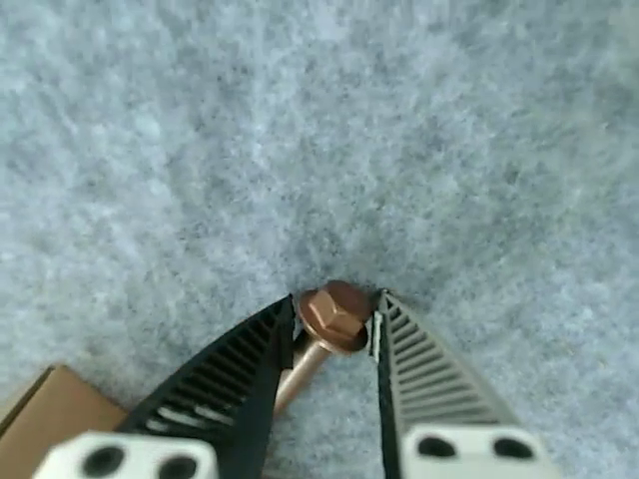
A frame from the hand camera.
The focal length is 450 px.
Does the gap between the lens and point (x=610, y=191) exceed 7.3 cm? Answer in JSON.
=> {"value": true}
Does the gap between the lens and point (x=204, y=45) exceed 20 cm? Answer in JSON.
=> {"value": false}
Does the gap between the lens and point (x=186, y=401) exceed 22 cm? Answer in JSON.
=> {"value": false}
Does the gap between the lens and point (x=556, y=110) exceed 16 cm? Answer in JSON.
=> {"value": false}
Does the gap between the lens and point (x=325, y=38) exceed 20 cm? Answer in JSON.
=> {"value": false}
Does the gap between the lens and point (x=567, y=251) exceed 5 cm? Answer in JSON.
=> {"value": true}
